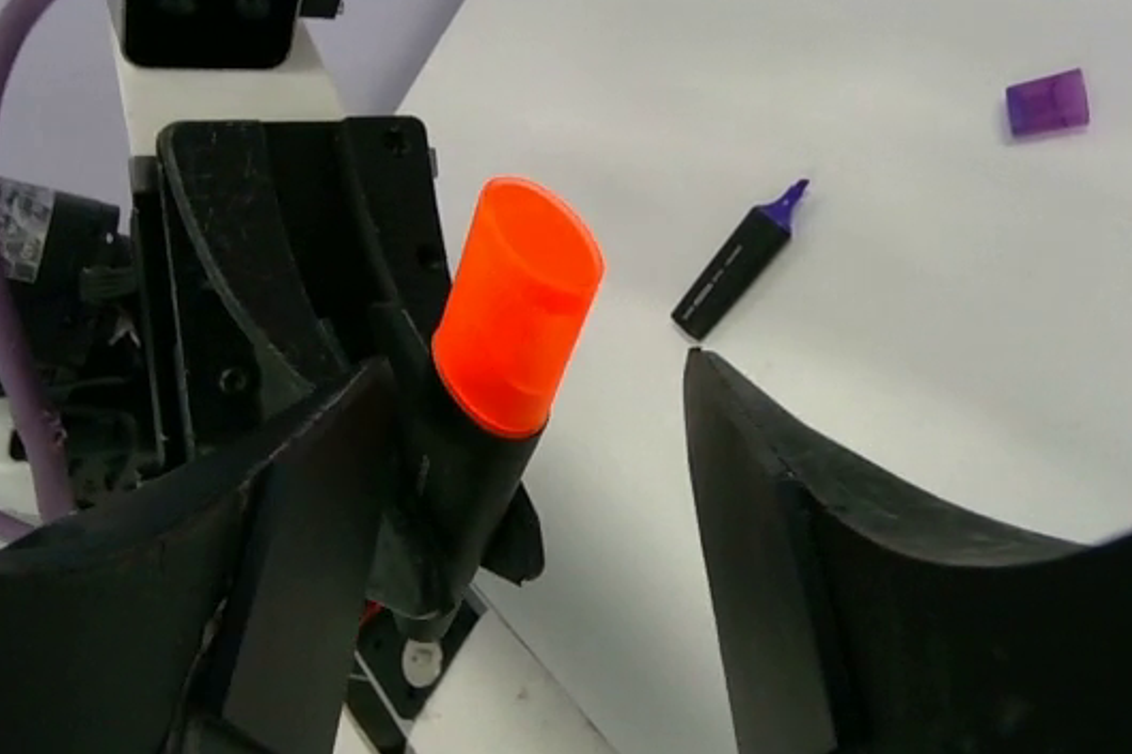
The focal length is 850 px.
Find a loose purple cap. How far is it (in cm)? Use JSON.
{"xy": [1047, 103], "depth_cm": 36.7}
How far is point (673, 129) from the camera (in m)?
0.510
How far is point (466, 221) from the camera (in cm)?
59.5
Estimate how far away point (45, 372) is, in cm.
27.2
